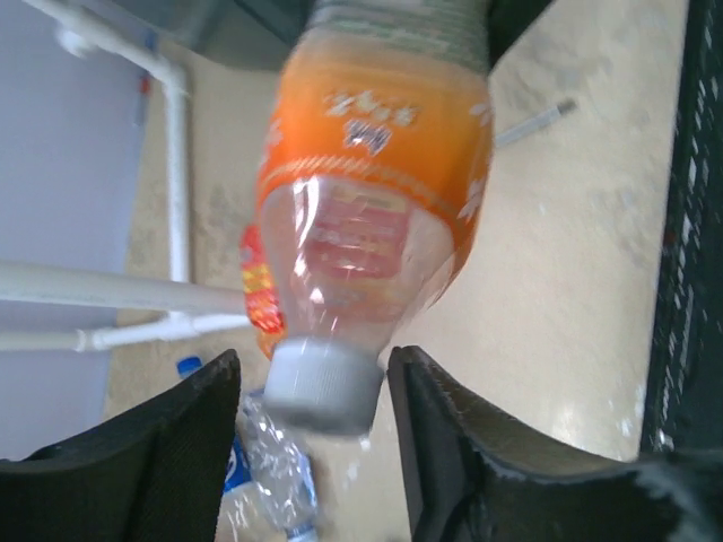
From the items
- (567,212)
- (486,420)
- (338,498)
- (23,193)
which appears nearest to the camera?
(486,420)

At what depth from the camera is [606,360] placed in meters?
0.418

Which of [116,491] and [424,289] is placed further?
[424,289]

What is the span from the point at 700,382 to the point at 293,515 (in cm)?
42.7

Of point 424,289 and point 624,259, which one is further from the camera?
point 624,259

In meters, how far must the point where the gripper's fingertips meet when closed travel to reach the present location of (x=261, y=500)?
0.498

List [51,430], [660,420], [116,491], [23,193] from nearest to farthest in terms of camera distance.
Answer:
[116,491] < [660,420] < [23,193] < [51,430]

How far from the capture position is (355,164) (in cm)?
11.6

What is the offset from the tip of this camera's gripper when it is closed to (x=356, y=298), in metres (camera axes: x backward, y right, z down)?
(0.029, 0.010, -0.018)

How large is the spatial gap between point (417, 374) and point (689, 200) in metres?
0.383

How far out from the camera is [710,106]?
0.396 metres

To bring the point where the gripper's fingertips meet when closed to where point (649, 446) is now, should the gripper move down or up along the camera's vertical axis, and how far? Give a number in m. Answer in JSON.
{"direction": "down", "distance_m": 0.117}

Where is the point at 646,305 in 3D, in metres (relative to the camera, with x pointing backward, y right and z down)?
(-0.408, 0.236, 0.029)

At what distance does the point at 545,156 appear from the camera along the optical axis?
0.459m

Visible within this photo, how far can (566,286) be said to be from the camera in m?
0.439

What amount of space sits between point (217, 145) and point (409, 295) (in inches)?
24.15

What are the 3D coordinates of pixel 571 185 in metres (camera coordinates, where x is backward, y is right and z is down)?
(-0.445, 0.189, -0.077)

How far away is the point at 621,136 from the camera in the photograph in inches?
16.92

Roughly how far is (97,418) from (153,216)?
331 millimetres

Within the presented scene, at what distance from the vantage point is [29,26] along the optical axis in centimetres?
62.6

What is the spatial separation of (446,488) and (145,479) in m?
0.053

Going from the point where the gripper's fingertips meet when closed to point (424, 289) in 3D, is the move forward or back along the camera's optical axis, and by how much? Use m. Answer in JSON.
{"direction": "back", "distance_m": 0.021}

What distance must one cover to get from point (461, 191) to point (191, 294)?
1.106 ft

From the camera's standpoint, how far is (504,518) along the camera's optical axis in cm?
6.1

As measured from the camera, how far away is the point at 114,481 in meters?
0.066

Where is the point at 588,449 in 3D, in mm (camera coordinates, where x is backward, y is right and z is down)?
(-417, 193, 153)

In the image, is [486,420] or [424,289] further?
[424,289]
